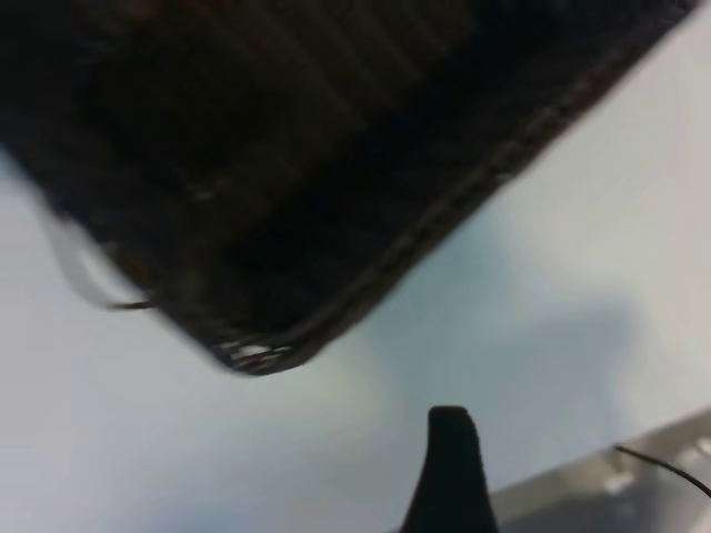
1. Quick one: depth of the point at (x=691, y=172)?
36.8 cm, roughly.
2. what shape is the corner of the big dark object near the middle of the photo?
rounded
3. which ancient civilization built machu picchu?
machu picchu was built by the inca.
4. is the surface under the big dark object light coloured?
yes, it's a pale, bluish white.
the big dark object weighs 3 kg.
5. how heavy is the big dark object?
3 kg
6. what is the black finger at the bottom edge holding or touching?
nothing that can be seen
